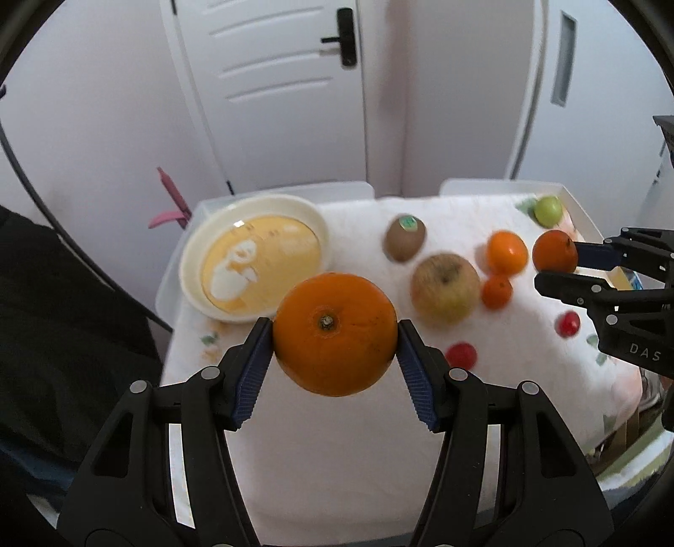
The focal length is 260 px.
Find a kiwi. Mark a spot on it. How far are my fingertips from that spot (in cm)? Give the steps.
Where the fingertips would meet: at (335, 325), depth ≈ 13.1 cm
Kiwi: at (405, 234), depth ≈ 28.6 cm
Ahead = object depth - fingertip depth = 28.6 - 13.1 = 15.5 cm
Right of the fingertips ≈ 8.0 cm
Down from the fingertips ≈ -6.1 cm
Total distance = sqrt(ahead^2 + right^2 + down^2) = sqrt(15.5^2 + 8.0^2 + (-6.1)^2) = 18.5 cm
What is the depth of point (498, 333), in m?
0.230
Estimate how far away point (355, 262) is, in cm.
30.9
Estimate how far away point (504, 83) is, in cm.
31.9
